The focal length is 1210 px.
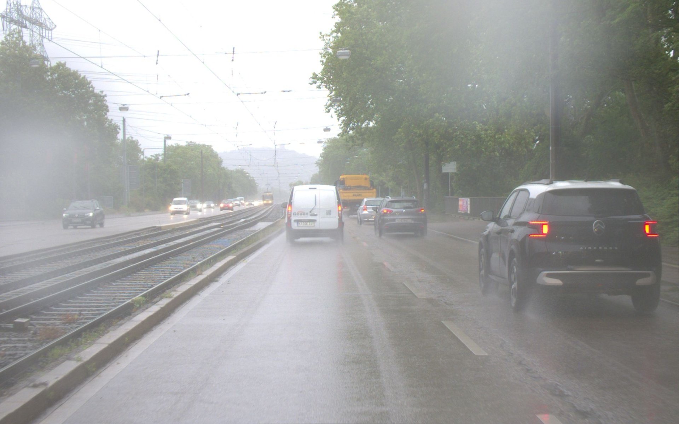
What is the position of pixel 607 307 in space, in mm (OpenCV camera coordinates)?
(3050, 1118, 13705)

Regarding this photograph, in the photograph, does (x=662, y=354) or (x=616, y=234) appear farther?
(x=616, y=234)

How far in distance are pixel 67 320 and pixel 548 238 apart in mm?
7525

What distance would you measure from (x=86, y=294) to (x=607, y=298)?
34.9ft

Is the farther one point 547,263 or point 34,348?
point 34,348

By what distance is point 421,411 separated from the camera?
856cm

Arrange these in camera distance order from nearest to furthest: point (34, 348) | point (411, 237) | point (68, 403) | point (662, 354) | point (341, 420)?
point (341, 420) < point (68, 403) < point (662, 354) < point (34, 348) < point (411, 237)

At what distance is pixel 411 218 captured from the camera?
138 ft

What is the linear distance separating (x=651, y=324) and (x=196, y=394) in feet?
21.3

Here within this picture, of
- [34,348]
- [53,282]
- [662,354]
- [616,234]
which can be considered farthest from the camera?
[53,282]

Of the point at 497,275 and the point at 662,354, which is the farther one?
the point at 497,275

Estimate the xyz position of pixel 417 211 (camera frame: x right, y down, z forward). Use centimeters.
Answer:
(280, 14, 4213)

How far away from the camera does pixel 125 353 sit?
11.2 metres

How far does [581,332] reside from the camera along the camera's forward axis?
44.7 feet

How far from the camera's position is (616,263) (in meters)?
13.7

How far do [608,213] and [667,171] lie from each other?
21592 mm

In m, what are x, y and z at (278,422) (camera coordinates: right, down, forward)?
(-0.39, 1.43, 8.12)

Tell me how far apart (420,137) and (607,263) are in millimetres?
66592

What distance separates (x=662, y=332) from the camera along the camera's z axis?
1317 centimetres

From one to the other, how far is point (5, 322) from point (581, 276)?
25.7 ft

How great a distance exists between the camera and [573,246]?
13700 mm

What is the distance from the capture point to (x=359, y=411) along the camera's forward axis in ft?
27.8

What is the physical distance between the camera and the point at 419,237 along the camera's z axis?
42.1 m
